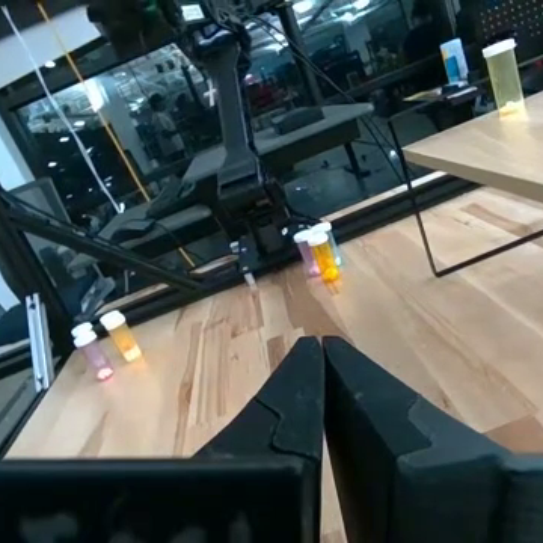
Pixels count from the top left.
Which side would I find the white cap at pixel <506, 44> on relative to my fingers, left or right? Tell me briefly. To grasp the white cap at pixel <506, 44>, the jaws have to slide right.
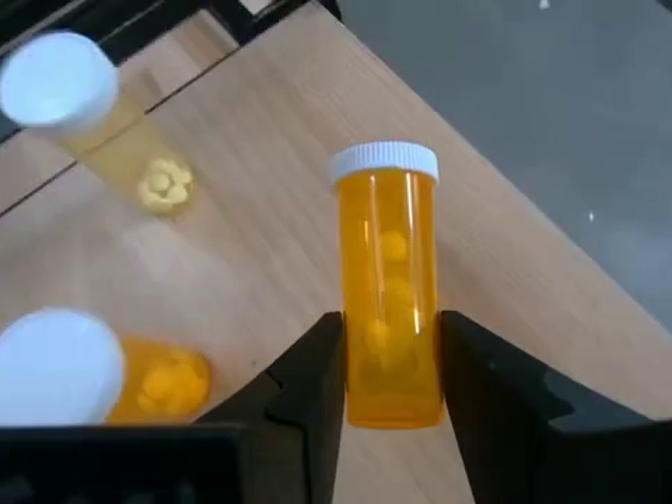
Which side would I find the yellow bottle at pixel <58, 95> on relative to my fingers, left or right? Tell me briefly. To grasp the yellow bottle at pixel <58, 95>, the jaws have to slide left.
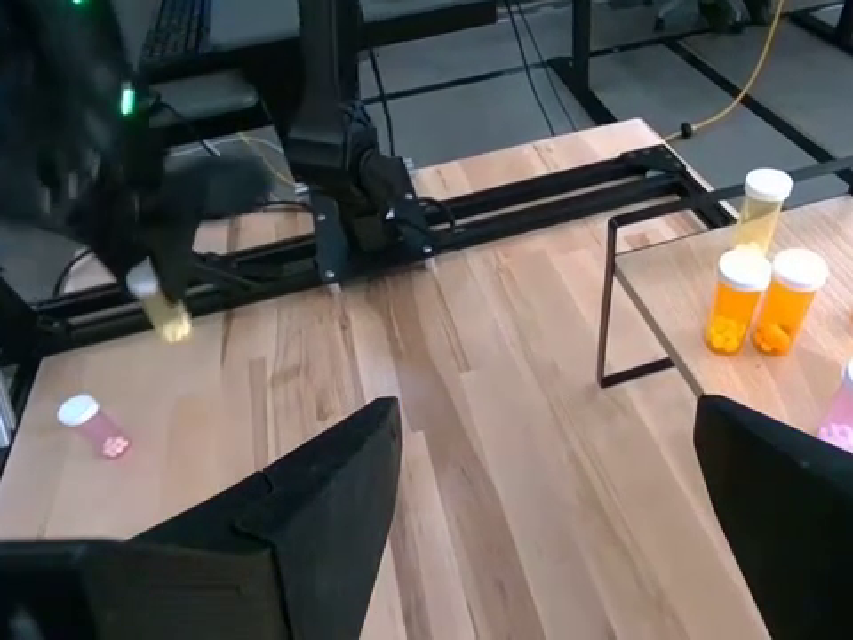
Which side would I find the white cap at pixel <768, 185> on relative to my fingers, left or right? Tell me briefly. To grasp the white cap at pixel <768, 185>, the jaws have to slide right.
